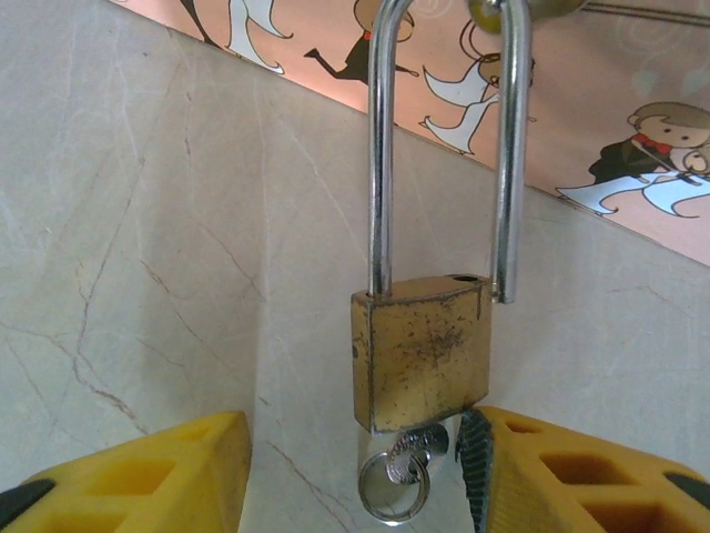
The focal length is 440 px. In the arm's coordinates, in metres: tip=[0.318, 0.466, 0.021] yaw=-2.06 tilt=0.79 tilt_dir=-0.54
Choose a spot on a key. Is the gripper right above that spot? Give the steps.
Key: at (419, 448)
Where the gripper would land: (356, 432)
Error right in the picture ≈ 0.014 m
Error up in the picture ≈ -0.004 m
Picture right, in the arm's axes = (cos(yaw), sin(yaw)) = (cos(-2.06), sin(-2.06)) = (-0.470, -0.883)
Picture up, in the arm's axes = (-sin(yaw), cos(yaw)) = (0.883, -0.470)
Move = error right * picture right + error up * picture up = 0.014 * (-0.470, -0.883) + (-0.004) * (0.883, -0.470) = (-0.010, -0.010) m
New position = tip + move = (0.318, 0.466) + (-0.010, -0.010) = (0.308, 0.456) m
Length of the move = sqrt((-0.010)^2 + (-0.010)^2) = 0.014 m
Lined up (within 0.02 m)? 0.014 < 0.02, so yes
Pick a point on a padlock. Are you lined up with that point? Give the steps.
Padlock: at (422, 353)
Where the gripper would land: (356, 432)
Error right in the picture ≈ 0.012 m
Error up in the picture ≈ 0.014 m
Picture right, in the arm's axes = (cos(yaw), sin(yaw)) = (cos(-2.06), sin(-2.06)) = (-0.470, -0.883)
Picture up, in the arm's axes = (-sin(yaw), cos(yaw)) = (0.883, -0.470)
Move = error right * picture right + error up * picture up = 0.012 * (-0.470, -0.883) + 0.014 * (0.883, -0.470) = (0.007, -0.017) m
New position = tip + move = (0.318, 0.466) + (0.007, -0.017) = (0.325, 0.449) m
Length of the move = sqrt(0.007^2 + (-0.017)^2) = 0.018 m
Lined up (within 0.02 m)? 0.018 < 0.02, so yes
